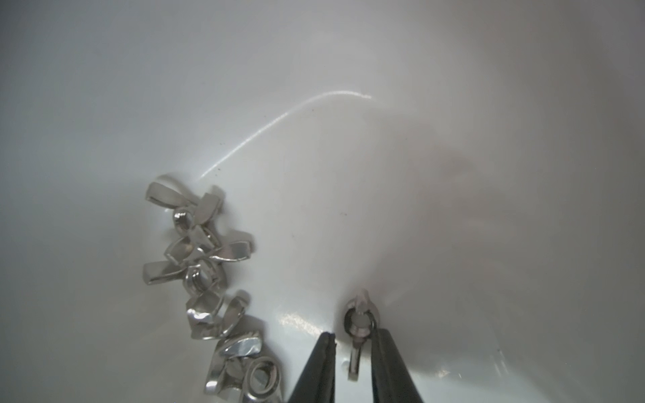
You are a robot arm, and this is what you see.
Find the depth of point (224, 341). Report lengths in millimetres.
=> 108 millimetres
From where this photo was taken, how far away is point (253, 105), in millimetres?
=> 101 millimetres
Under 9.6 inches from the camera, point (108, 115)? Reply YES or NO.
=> YES
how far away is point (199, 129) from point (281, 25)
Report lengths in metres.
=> 0.056 metres
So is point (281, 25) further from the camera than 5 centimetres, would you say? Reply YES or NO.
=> YES
